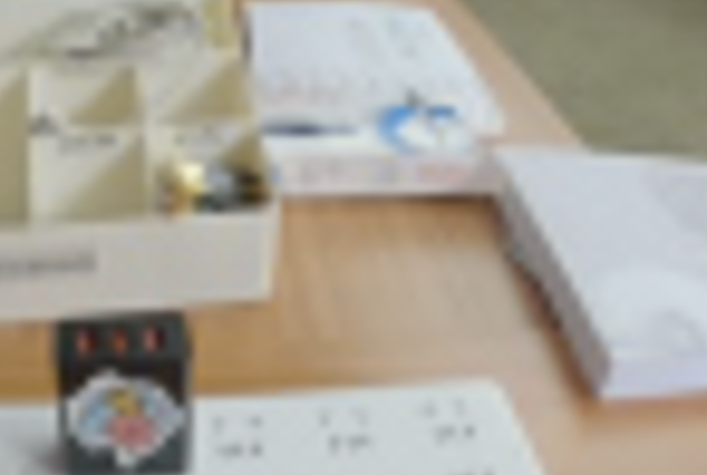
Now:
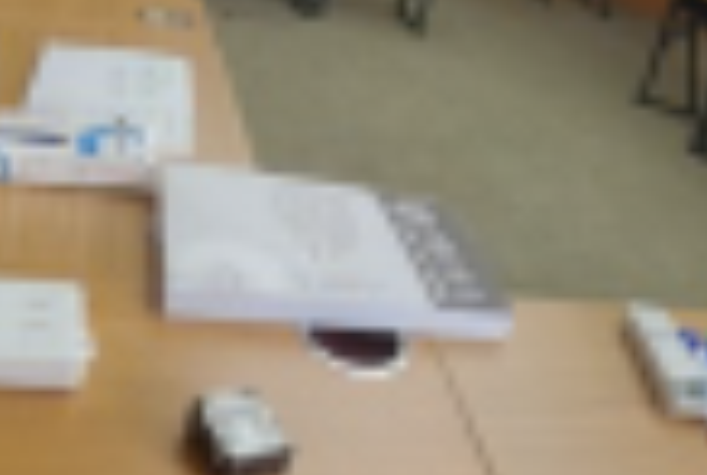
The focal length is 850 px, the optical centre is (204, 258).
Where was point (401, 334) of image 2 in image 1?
out of view
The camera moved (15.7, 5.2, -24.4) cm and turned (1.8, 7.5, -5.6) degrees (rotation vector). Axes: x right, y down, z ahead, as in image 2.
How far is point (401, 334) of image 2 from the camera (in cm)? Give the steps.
In image 1: out of view, so can't triangulate
Depth ~ 64.9 cm
